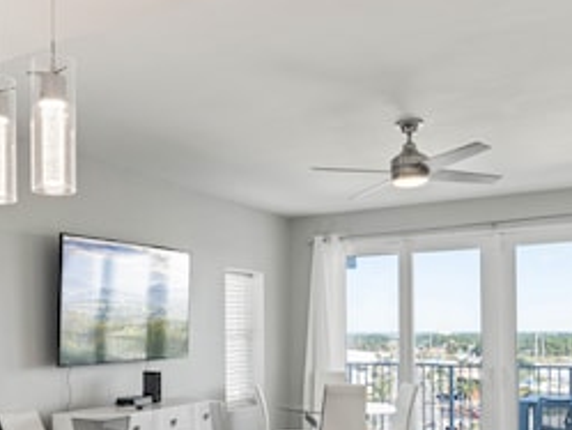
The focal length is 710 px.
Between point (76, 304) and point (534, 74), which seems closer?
point (534, 74)

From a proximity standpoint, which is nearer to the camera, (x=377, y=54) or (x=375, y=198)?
(x=377, y=54)

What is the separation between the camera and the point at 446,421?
6.85 meters

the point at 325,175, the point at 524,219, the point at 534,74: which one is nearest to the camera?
the point at 534,74

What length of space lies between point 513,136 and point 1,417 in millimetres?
3588

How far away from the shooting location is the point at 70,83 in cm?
166

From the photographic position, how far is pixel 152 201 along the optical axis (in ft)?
18.2

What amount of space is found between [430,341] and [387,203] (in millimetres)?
1381

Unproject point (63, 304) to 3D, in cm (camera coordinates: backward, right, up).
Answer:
(-437, -144, -57)

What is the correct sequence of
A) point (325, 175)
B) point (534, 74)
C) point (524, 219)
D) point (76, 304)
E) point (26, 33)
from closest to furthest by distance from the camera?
1. point (26, 33)
2. point (534, 74)
3. point (76, 304)
4. point (325, 175)
5. point (524, 219)

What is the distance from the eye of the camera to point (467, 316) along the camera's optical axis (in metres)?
6.85

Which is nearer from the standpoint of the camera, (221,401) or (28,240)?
(28,240)

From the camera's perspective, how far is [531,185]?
6349mm

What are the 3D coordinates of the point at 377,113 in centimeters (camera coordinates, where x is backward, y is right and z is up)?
(-421, 48, 54)

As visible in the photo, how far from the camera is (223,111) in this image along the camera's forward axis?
13.3ft

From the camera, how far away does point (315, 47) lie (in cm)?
327

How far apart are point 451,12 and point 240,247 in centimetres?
405

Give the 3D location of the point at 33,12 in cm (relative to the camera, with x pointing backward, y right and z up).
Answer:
(-197, -70, 55)

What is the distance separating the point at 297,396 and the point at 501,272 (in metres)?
2.39

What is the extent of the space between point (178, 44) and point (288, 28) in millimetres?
476

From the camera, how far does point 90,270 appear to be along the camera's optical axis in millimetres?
4632

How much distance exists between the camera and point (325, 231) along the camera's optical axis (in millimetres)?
7507

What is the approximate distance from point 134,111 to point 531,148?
2.70 meters
